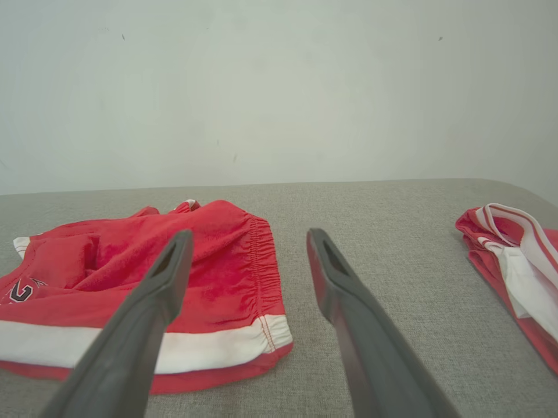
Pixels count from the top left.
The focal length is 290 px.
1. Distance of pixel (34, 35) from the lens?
about 559 millimetres
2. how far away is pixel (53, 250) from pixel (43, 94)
about 585 millimetres
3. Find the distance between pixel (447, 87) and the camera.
about 559 millimetres
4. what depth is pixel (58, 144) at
about 648 millimetres
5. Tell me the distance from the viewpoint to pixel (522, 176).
about 616 millimetres
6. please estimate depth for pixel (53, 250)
about 220 millimetres
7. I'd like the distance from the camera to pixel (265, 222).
about 211 millimetres
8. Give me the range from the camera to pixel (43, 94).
about 605 millimetres
